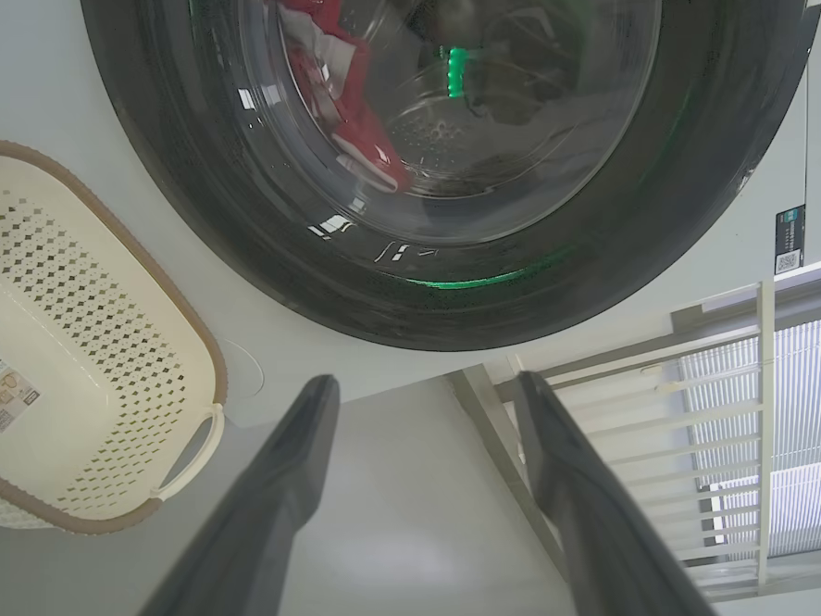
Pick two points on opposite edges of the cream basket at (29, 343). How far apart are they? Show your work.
True span ≈ 29.7 cm
Edge pixels: (29, 149), (29, 527)
Span in pixels = 527 − 149 = 378 px
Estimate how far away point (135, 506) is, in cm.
35.5
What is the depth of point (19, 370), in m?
0.425
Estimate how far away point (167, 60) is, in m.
0.319
